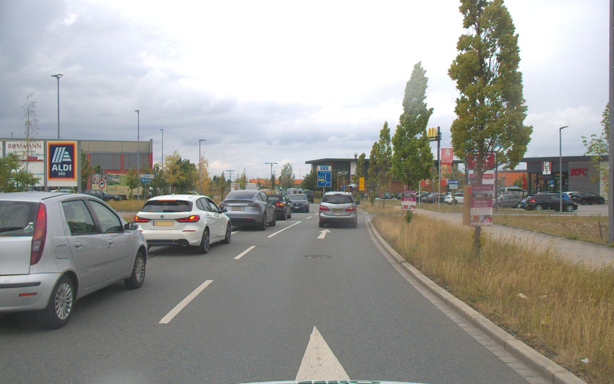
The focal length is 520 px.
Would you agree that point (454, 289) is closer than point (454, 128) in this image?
Yes

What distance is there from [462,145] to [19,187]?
26.9 meters

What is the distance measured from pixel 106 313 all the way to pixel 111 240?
985mm

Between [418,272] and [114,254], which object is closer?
[114,254]

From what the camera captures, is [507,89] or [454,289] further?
[507,89]

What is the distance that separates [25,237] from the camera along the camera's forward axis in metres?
5.25

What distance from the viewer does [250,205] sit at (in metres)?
20.6

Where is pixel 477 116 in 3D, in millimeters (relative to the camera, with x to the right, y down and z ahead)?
(3475, -1456, 10851)

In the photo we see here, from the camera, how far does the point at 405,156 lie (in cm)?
2280

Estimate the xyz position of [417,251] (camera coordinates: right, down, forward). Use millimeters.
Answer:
(2240, 1263, 10952)

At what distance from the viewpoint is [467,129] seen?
36.0 feet

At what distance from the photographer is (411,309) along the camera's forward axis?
711 centimetres

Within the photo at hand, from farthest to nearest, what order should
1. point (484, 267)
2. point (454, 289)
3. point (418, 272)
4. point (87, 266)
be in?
point (418, 272)
point (484, 267)
point (454, 289)
point (87, 266)

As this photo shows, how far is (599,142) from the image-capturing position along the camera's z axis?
2218cm

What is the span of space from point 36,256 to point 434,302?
17.1ft

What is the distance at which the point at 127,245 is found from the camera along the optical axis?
756 centimetres

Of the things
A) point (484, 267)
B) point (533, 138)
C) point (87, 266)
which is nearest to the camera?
point (87, 266)

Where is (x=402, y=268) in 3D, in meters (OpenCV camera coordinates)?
(1.89, 1.58, 10.83)

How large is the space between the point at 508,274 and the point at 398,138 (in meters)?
12.5

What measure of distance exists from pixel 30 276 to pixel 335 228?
59.8 feet

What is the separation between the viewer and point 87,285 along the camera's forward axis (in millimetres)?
6243

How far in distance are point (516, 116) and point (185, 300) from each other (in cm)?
743

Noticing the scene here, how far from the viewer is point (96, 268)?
6.48 meters
